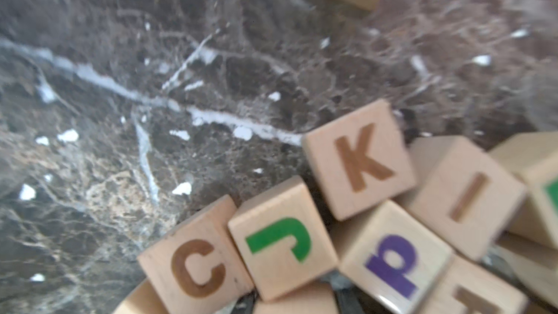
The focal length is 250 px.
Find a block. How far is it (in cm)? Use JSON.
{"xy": [354, 149], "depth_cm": 8.3}
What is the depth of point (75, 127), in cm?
11.0
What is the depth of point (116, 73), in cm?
11.0
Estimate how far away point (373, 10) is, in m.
0.110
